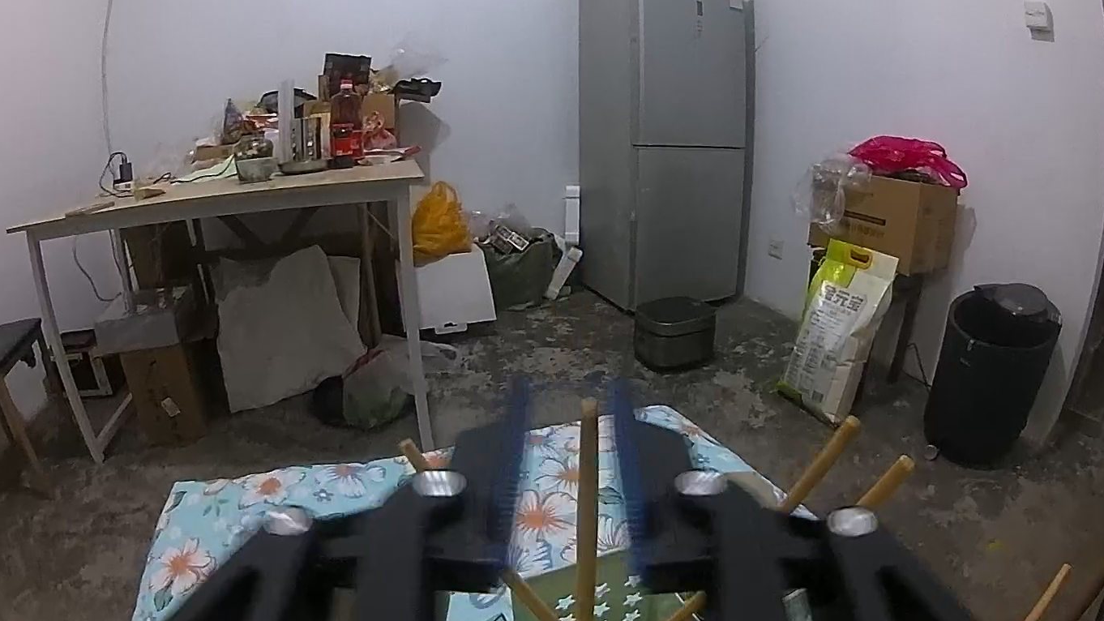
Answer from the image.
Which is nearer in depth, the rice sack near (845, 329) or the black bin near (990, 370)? The black bin.
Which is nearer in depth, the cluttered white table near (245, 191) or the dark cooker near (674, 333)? The cluttered white table.
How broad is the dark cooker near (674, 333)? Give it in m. Roughly 0.295 m.
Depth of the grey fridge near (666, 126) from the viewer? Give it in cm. Roughly 200.6 cm.
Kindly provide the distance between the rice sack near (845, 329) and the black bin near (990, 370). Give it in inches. Roughly 18.6 in.
